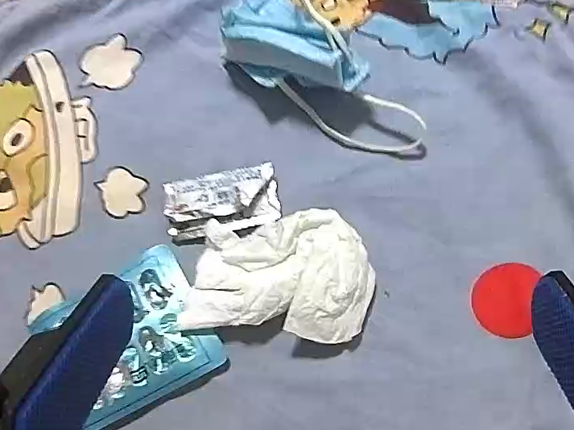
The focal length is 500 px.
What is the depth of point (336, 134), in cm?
25.8
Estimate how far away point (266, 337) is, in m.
0.215
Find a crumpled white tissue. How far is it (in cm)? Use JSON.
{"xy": [305, 270], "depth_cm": 21.0}
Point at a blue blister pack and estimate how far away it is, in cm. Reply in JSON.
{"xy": [166, 343], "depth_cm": 20.8}
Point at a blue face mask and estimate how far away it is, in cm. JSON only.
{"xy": [291, 46], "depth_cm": 24.6}
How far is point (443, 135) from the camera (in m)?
0.254
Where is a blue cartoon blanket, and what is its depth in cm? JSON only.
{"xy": [540, 117], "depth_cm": 24.9}
